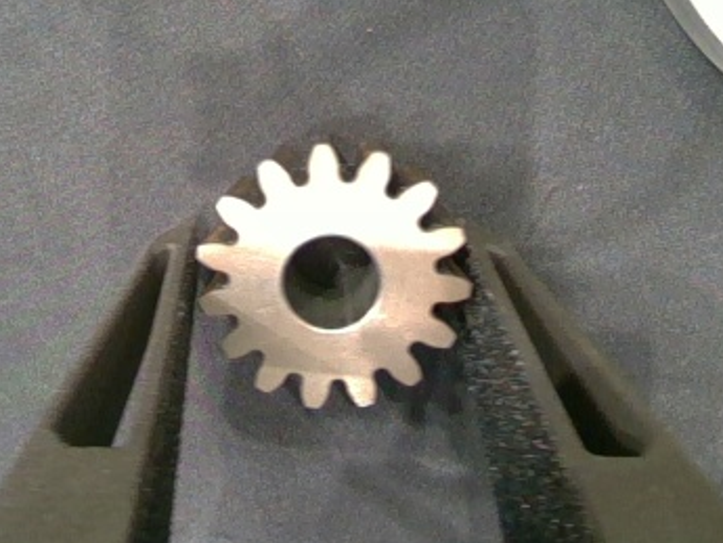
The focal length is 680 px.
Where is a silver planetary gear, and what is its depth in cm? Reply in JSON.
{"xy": [332, 292], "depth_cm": 12.3}
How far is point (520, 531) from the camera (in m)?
0.086
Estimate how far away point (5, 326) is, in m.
0.137
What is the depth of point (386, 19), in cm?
11.7
